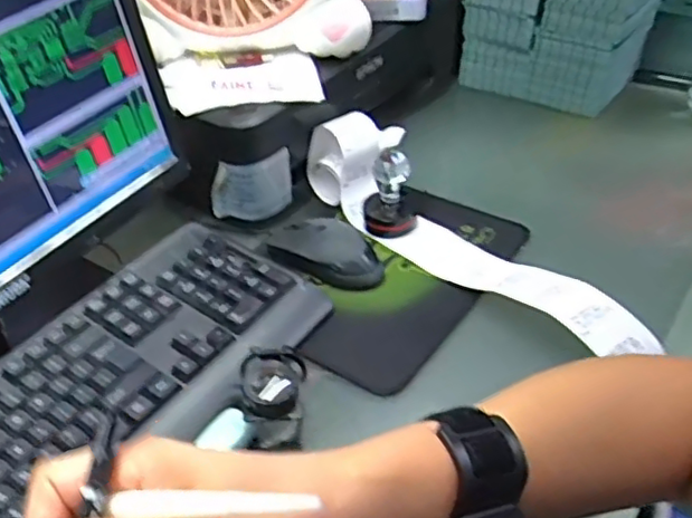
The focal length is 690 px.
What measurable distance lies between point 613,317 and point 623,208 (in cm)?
18.1

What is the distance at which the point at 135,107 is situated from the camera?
584 millimetres

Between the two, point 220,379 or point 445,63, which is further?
point 445,63

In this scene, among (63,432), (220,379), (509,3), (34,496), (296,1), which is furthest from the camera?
(509,3)

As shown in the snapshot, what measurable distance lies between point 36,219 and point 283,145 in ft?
0.761

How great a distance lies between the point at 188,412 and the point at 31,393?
115mm

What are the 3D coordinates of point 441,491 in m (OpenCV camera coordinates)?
(0.039, 0.097, 0.286)

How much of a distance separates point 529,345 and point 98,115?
1.268 feet

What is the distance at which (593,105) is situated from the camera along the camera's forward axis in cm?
81.7

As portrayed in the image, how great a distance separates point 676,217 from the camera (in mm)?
671

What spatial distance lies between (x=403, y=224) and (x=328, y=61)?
181 millimetres

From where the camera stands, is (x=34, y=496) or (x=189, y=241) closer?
(x=34, y=496)

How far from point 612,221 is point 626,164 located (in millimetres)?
175

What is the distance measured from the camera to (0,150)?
497 millimetres

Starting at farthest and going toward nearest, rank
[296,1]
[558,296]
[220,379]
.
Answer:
[296,1]
[558,296]
[220,379]

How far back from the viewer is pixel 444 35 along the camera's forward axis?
85.4 cm

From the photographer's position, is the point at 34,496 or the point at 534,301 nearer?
the point at 34,496

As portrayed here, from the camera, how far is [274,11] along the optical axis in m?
0.657

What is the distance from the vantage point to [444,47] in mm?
861

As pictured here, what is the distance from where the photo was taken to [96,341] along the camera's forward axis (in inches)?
20.43

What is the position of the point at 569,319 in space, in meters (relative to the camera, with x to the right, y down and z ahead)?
(0.170, 0.047, 0.541)

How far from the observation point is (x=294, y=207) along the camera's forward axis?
2.299 ft

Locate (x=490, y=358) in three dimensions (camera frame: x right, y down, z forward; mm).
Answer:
(110, 78, 539)
